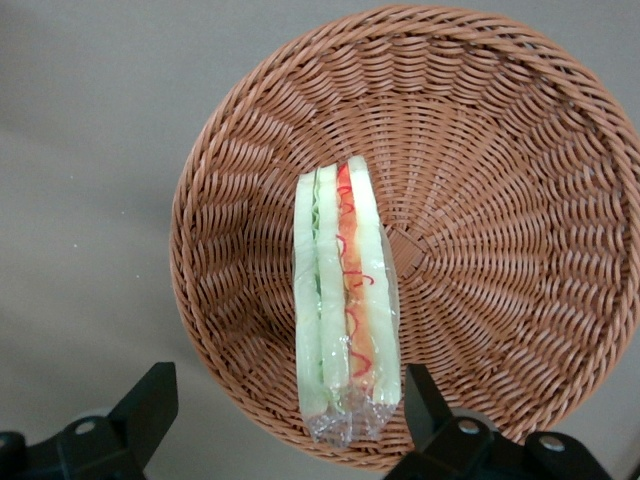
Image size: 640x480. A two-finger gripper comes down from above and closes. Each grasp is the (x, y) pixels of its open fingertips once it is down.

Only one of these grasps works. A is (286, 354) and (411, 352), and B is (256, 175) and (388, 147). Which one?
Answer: A

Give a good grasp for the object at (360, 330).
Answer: [[275, 342], [414, 293]]

